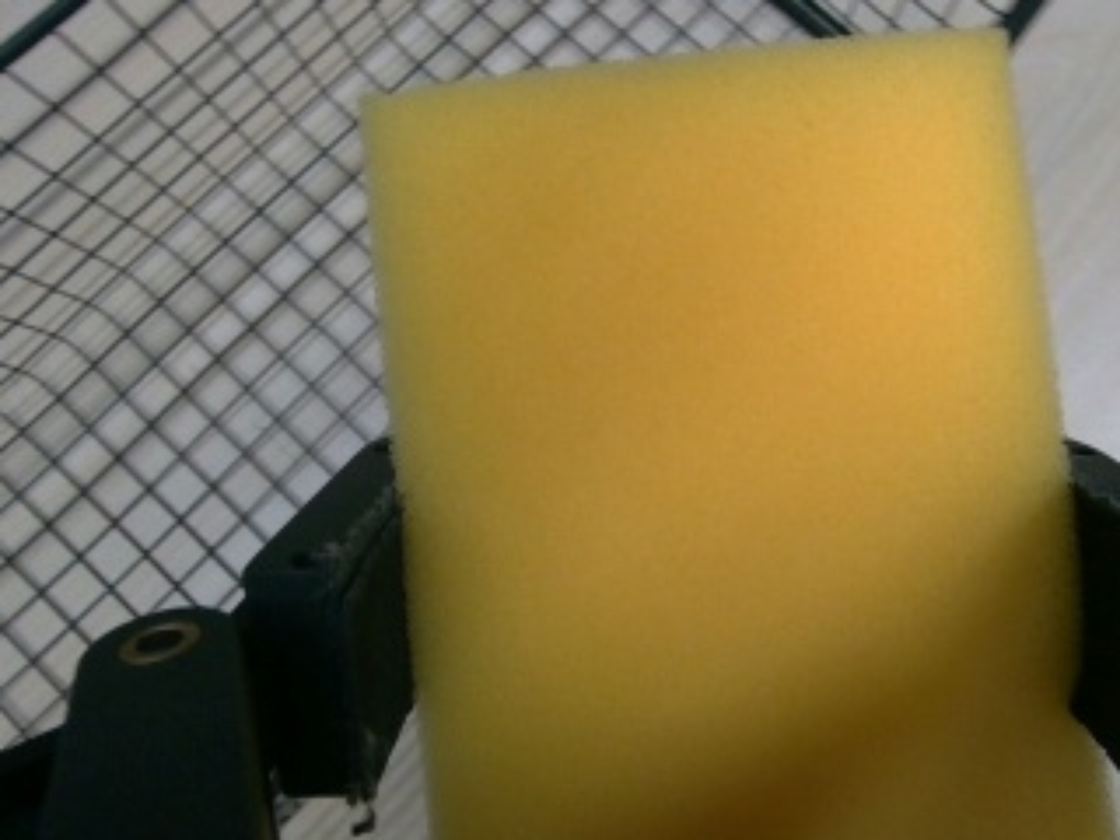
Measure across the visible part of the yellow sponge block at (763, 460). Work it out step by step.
Real size ≈ 6.7 cm
Opposite edges: (407, 500), (1058, 428)
Apparent size = √((1058 - 407)² + (500 - 428)²) = 655 px
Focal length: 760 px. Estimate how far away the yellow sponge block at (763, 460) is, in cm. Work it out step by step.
Depth = focal length · real size / apparent size = 760 · 6.7 / 655 = 7.8 cm
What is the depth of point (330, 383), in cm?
21.7
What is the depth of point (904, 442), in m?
0.074
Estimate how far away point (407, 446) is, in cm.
7.6
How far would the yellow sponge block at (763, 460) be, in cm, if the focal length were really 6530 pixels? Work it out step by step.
Depth = focal length · real size / apparent size = 6530 · 6.7 / 655 = 66.8 cm
